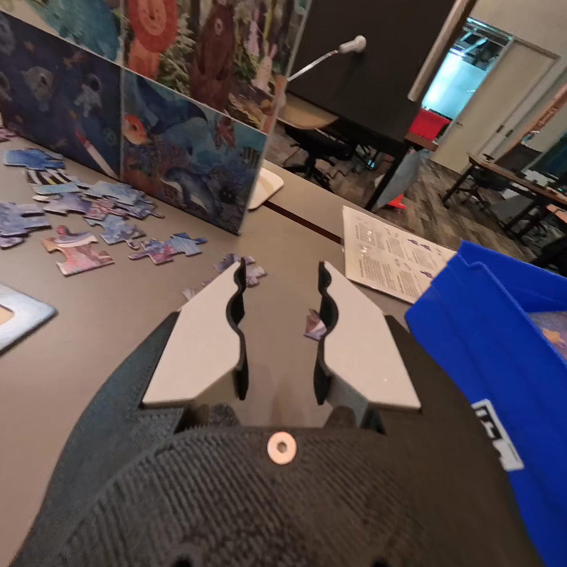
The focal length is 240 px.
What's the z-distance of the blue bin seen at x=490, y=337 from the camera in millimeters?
Approximately 179 mm

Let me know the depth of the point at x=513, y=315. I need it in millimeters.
Approximately 166 mm

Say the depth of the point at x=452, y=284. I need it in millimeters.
Approximately 222 mm

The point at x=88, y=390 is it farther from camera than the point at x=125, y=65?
No

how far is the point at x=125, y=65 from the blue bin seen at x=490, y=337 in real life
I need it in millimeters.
Approximately 393 mm

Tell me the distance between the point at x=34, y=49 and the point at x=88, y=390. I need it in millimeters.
Approximately 331 mm

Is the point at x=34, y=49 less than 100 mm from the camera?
No

